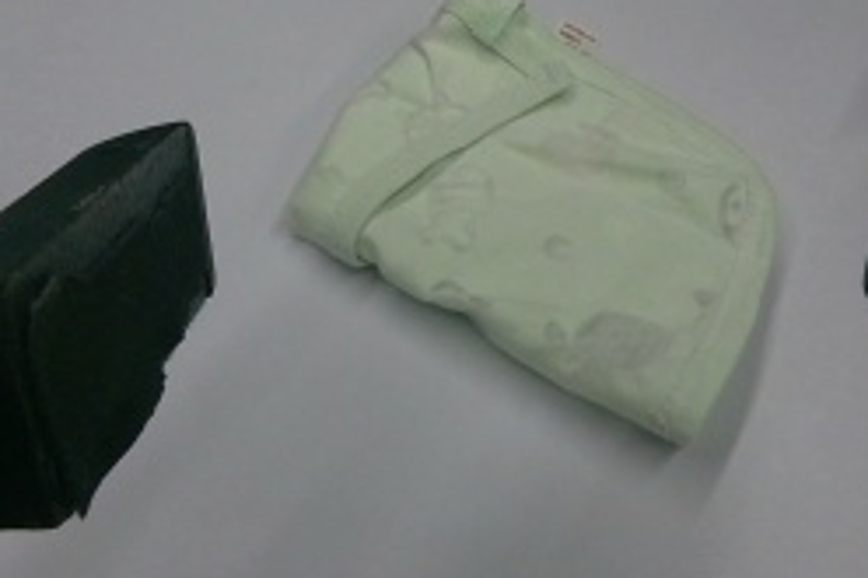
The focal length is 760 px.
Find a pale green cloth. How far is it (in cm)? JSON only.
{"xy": [537, 194], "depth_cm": 22.8}
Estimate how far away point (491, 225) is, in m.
0.220
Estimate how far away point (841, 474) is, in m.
0.188
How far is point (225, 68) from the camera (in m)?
0.291
